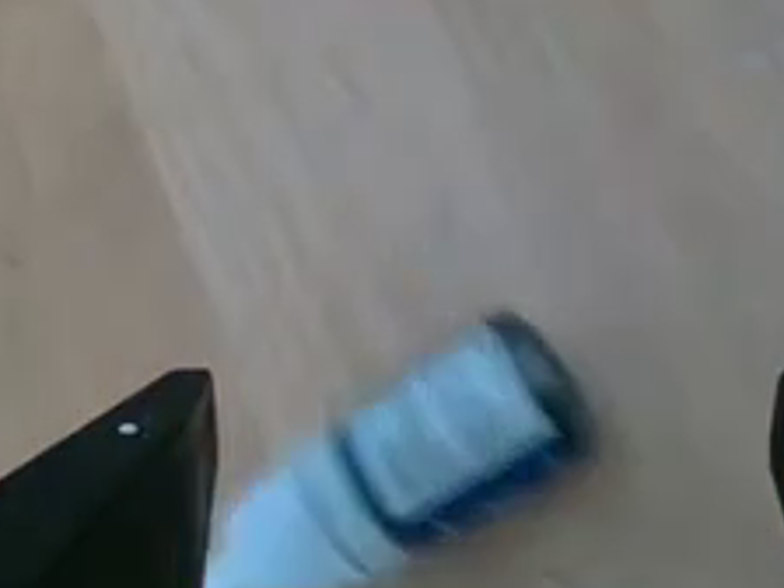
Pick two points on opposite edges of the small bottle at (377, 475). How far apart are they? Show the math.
Physical size ≈ 1.6 cm
Opposite edges: (343, 424), (425, 547)
Size in the image = √((425 − 343)² + (547 − 424)²) = 148 px
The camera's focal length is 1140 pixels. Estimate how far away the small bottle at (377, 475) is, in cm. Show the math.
Depth = focal length × physical size / size in the image = 1140 × 1.6 / 148 = 12.3 cm
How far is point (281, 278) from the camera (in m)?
0.151
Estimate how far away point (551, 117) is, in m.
0.144
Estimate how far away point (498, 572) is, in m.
0.131
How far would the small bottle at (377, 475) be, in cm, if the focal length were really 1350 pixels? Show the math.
Depth = focal length × physical size / size in the image = 1350 × 1.6 / 148 = 14.6 cm
